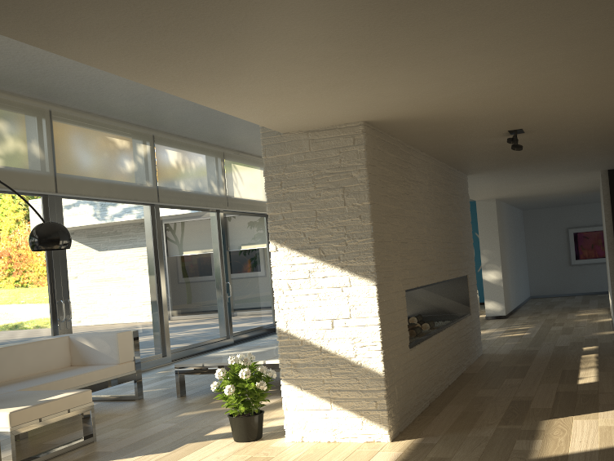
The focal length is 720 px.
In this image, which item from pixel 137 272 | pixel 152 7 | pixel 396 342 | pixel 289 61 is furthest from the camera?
pixel 137 272

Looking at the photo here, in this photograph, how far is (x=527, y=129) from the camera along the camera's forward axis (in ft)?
17.0

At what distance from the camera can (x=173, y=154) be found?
9.93m

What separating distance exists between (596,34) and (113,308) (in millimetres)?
6765

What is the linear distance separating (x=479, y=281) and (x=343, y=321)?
11191mm

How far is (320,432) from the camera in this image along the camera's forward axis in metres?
4.48

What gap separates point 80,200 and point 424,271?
438 centimetres

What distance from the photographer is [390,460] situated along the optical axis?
3917 millimetres

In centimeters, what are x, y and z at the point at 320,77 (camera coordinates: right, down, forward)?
(6, -70, 332)

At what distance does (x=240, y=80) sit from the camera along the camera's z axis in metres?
3.27

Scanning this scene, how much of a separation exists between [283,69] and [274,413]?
318 centimetres

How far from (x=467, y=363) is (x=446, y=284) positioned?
0.91m

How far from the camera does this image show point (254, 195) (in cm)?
1214

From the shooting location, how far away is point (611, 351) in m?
7.12

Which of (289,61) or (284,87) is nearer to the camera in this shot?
(289,61)

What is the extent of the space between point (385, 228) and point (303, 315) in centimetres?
76

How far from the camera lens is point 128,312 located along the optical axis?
877 centimetres

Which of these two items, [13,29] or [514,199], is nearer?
[13,29]

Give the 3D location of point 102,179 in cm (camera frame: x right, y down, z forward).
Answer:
(-236, -58, 847)

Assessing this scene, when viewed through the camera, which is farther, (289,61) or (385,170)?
(385,170)

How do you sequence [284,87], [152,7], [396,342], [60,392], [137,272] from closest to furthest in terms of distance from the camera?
[152,7], [284,87], [396,342], [60,392], [137,272]

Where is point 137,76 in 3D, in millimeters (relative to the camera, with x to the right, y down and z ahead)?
(-710, -645, 3088)

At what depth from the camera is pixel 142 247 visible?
9.17 meters
